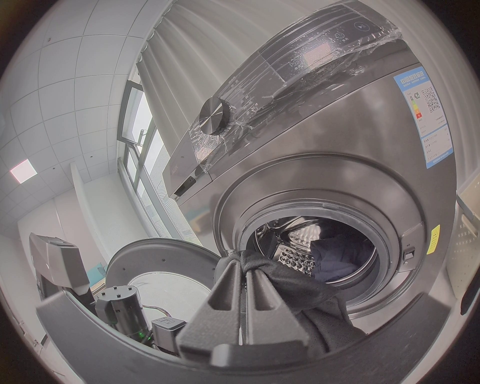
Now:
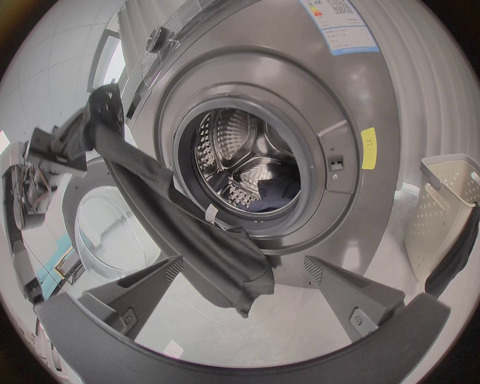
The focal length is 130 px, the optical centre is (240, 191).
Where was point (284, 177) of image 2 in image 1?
[339, 236]
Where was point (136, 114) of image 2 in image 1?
[189, 195]
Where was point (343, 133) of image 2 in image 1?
[418, 231]
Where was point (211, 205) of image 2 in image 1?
hidden
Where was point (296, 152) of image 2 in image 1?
[380, 252]
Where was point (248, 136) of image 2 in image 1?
hidden
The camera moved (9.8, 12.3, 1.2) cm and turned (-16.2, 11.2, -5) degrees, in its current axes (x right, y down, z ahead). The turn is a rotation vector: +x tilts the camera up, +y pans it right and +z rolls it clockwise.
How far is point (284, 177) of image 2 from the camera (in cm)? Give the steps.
Match in image 1: (339, 236)
Lens distortion: too large to triangulate
Depth ≈ 47.8 cm
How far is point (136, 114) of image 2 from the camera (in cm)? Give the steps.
Match in image 1: (189, 195)
Lens distortion: too large to triangulate
Depth ≈ 26.4 cm
